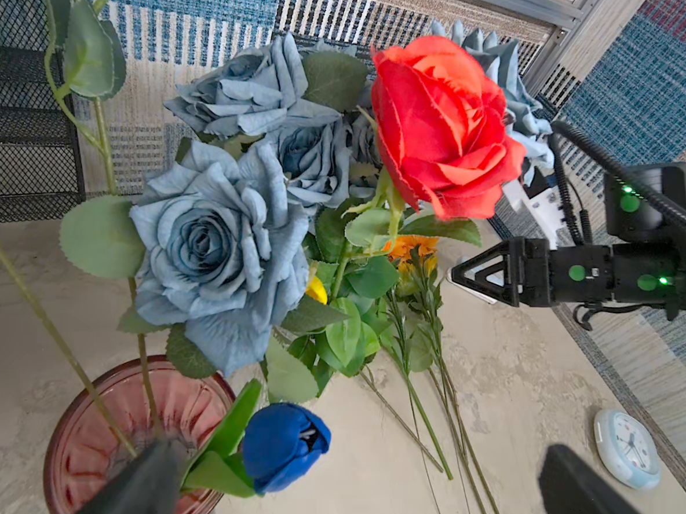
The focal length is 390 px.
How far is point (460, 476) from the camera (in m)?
0.50
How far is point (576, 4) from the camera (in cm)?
72.1
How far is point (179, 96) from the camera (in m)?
0.21
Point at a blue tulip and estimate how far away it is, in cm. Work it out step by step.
Pixel: (287, 440)
Endpoints: (245, 468), (317, 416)
Apparent span = √((317 - 245)² + (468 - 416)²) = 89 px
Real span ≈ 4.0 cm
Distance = focal length × real span / apparent span = 390 × 4.0 / 89 = 17.5 cm
